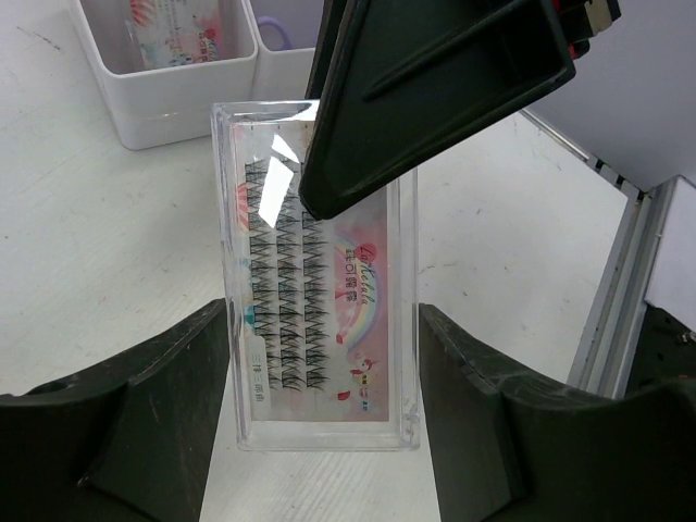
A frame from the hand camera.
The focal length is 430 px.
Let me check the distance from point [575, 301] to point [293, 42]. Give it in m. Return JSON. -> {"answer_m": 0.321}
In three-dimensional space, how far apart are point [475, 457] and point [186, 314]? Give it in m. Return JSON. -> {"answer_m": 0.223}
Pick the nearer of point [575, 301] and point [141, 311]. Return JSON. -> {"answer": "point [141, 311]"}
